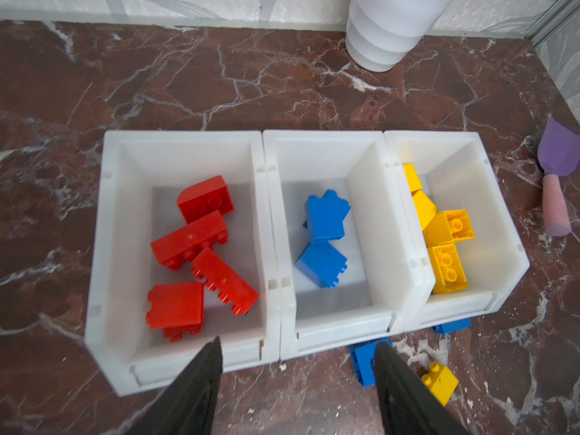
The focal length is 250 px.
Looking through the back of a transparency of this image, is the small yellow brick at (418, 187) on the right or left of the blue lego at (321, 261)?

Left.

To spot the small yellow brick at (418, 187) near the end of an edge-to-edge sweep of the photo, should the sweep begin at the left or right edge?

Left.

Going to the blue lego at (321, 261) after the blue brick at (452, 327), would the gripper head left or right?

Left.

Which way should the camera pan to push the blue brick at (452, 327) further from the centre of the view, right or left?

Left.

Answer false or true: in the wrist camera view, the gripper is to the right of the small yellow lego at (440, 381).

False.

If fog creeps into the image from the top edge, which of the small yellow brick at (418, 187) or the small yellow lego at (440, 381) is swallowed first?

The small yellow brick.

